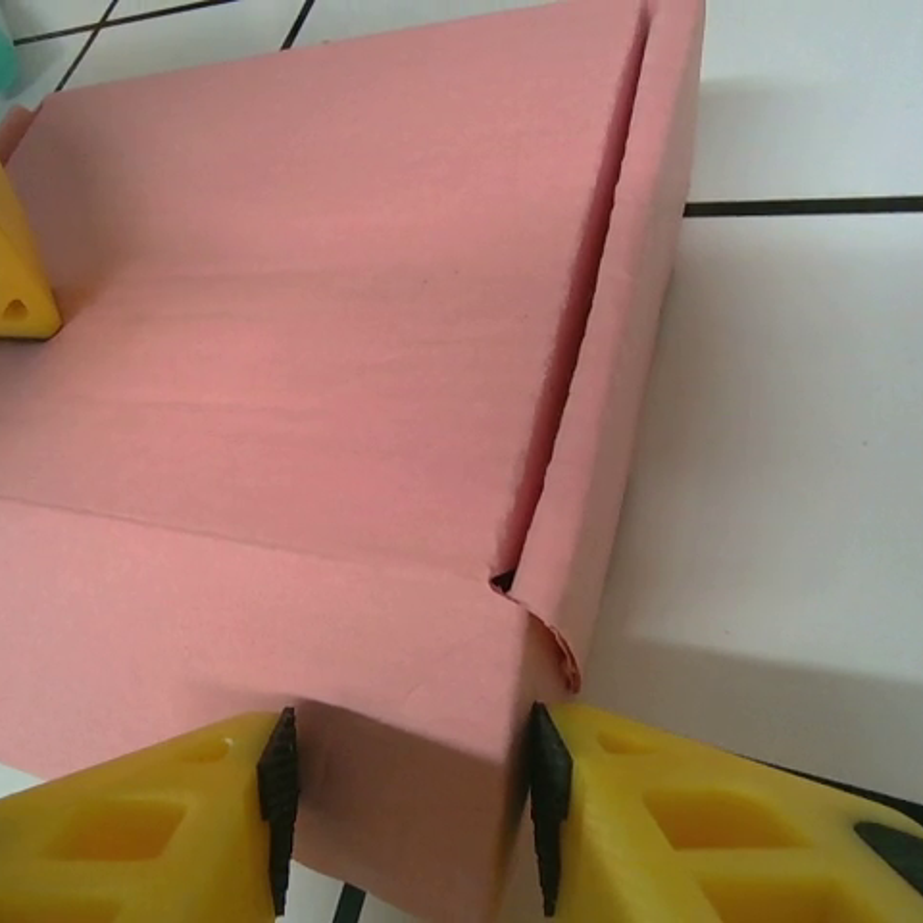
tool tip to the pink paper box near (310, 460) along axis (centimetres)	2.5
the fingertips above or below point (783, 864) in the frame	above
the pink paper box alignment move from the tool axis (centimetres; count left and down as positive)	1.4, -2.7
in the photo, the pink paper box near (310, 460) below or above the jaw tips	above
